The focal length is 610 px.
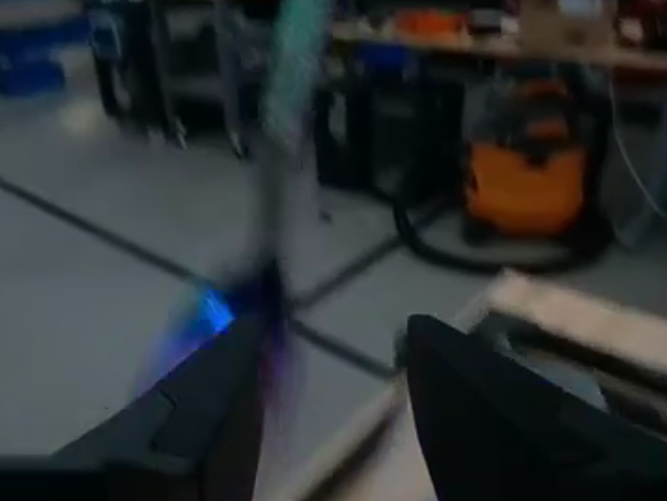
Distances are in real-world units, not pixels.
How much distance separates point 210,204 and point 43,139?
1777 mm

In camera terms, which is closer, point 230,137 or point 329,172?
point 329,172

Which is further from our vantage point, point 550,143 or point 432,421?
point 550,143

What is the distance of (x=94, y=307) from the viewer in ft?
7.454

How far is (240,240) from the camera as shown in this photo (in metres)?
2.749

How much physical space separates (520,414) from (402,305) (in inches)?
87.50

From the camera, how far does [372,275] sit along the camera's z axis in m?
2.453

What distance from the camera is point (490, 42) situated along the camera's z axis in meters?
2.626

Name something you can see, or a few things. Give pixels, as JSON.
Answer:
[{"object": "blurred blue-green spoon", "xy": [283, 126]}]

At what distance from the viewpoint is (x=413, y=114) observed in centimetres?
274.0

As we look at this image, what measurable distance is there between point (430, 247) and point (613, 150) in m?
0.966

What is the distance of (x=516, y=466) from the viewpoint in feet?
0.229

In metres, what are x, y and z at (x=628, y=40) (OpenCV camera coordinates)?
(1.151, -0.825, 2.430)

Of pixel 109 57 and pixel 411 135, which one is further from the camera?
pixel 109 57

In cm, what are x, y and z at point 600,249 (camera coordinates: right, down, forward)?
(107.6, -0.5, 252.3)

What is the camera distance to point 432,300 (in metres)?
2.296

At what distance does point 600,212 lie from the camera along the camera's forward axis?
2792 mm

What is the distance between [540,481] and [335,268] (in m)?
2.453
